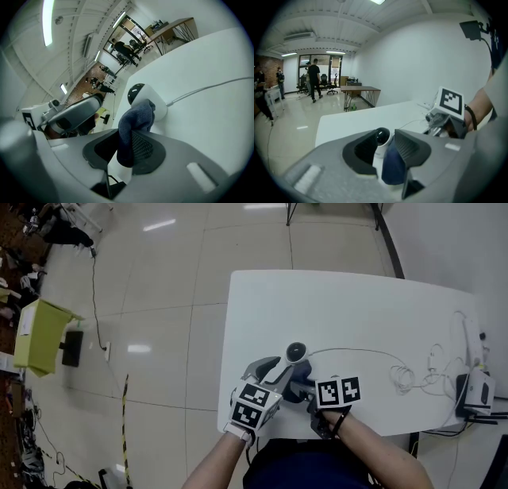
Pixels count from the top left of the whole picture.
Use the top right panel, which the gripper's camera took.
Who is nearer to the camera, pixel (360, 129) or pixel (361, 66)? That would be pixel (360, 129).
Camera distance of pixel (426, 74), in feet? Around 2.6 feet.
How far from the camera would you say pixel (420, 70) is, in feet? Estimated at 2.8 feet.
Give me the range from the camera to pixel (345, 83). Answer in feet. 12.6 feet.
Say the depth of pixel (336, 62). Answer in feet. Depth: 10.4 feet.
